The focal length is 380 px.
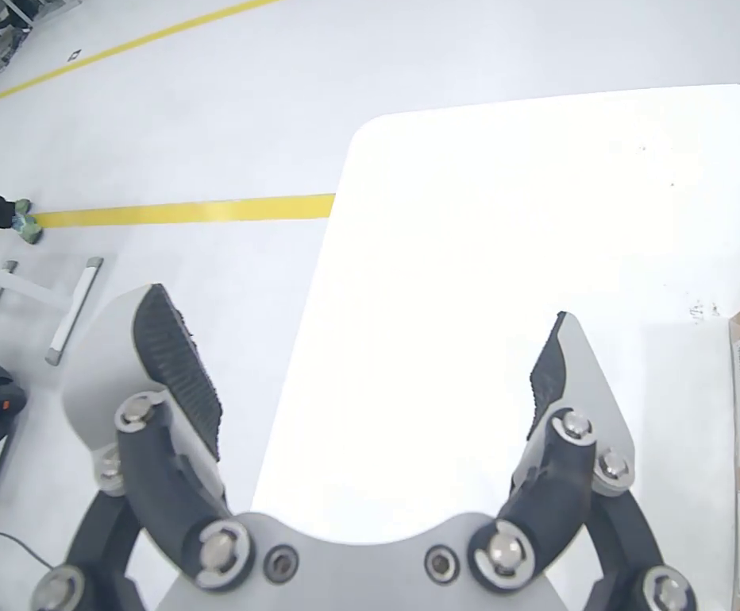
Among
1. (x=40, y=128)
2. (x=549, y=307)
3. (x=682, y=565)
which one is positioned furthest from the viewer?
(x=40, y=128)

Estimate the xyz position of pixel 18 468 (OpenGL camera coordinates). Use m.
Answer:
(-1.289, -0.599, -1.307)

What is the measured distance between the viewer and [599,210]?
1.294 feet

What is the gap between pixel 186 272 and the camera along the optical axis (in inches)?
55.54

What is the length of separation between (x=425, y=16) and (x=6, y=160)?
9.249ft

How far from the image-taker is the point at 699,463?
29.4cm

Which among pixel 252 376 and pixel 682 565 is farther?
pixel 252 376

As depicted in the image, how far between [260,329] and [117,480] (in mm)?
1170

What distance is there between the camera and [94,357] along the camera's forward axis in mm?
84

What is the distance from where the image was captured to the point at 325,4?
5.846 ft

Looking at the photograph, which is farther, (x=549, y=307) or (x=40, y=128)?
(x=40, y=128)

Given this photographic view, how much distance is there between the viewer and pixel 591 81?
1150 millimetres

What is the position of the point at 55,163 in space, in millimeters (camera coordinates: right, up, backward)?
(-1836, 828, -2084)

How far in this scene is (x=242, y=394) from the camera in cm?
114.8

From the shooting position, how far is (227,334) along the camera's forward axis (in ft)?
4.093

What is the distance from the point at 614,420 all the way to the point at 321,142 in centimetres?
151.6

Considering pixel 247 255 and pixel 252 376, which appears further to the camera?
pixel 247 255

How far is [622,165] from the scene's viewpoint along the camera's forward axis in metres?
0.403

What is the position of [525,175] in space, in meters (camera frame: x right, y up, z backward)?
(0.182, 0.151, -0.437)

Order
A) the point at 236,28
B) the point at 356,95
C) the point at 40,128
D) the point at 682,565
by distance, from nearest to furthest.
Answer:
the point at 682,565 → the point at 356,95 → the point at 236,28 → the point at 40,128

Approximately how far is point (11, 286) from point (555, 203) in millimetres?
1800

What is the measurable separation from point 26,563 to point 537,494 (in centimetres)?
177.2

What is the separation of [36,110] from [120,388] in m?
3.635
